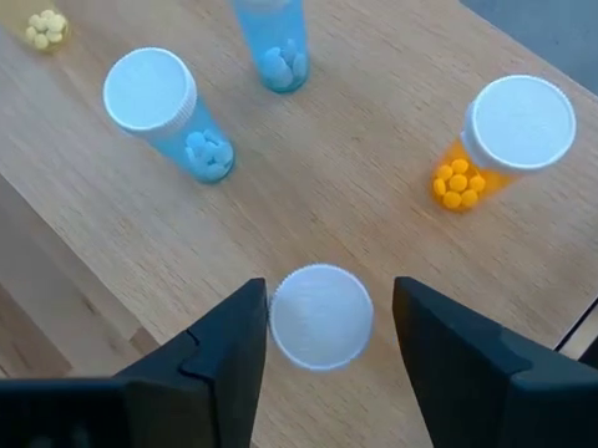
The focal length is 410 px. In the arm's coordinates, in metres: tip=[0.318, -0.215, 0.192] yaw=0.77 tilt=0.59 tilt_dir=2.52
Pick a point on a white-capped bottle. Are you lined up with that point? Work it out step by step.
White-capped bottle: at (320, 316)
Where the gripper would land: (338, 293)
Gap right in the picture ≈ -0.005 m
Gap up in the picture ≈ -0.006 m
Picture right, in the arm's axes = (cos(yaw), sin(yaw)) = (cos(0.77), sin(0.77)) = (0.718, 0.696)
Picture up, in the arm's axes = (-sin(yaw), cos(yaw)) = (-0.696, 0.718)
Move = gap right × picture right + gap up × picture up = -0.005 × (0.718, 0.696) + (-0.006) × (-0.696, 0.718) = (0.001, -0.008) m
Target = tip + move = (0.318, -0.215) + (0.001, -0.008) = (0.319, -0.223) m
Length of the move = √(0.001² + (-0.008)²) = 0.008 m
Lined up (within 0.02 m)? 0.008 < 0.02, so yes
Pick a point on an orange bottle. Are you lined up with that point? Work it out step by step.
Orange bottle: at (503, 142)
Where the gripper would land: (338, 293)
Gap right in the picture ≈ 0.042 m
Gap up in the picture ≈ 0.036 m
Picture right, in the arm's axes = (cos(yaw), sin(yaw)) = (cos(0.77), sin(0.77)) = (0.718, 0.696)
Picture up, in the arm's axes = (-sin(yaw), cos(yaw)) = (-0.696, 0.718)
Move = gap right × picture right + gap up × picture up = 0.042 × (0.718, 0.696) + 0.036 × (-0.696, 0.718) = (0.005, 0.055) m
Target = tip + move = (0.318, -0.215) + (0.005, 0.055) = (0.323, -0.160) m
Length of the move = √(0.005² + 0.055²) = 0.055 m
Lined up (within 0.02 m)? 0.055 ≥ 0.02, so no
